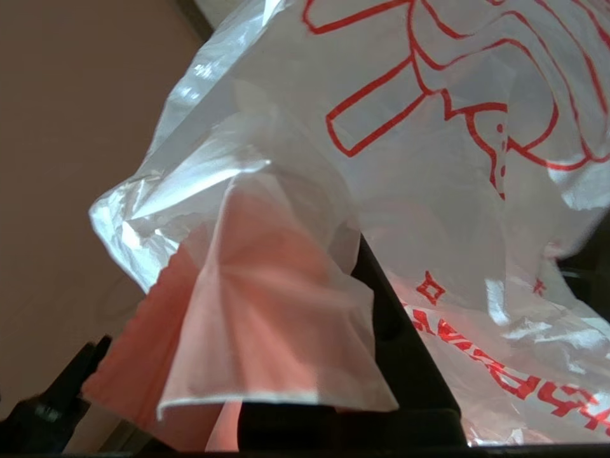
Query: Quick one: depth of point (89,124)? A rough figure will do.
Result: About 67 cm from the camera.
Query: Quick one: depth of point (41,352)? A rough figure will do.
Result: About 62 cm from the camera.
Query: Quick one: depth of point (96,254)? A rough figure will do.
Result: About 67 cm from the camera.
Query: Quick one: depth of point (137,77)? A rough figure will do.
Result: About 73 cm from the camera.
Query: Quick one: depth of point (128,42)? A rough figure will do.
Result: About 72 cm from the camera.
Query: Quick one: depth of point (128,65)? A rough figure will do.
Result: About 72 cm from the camera.
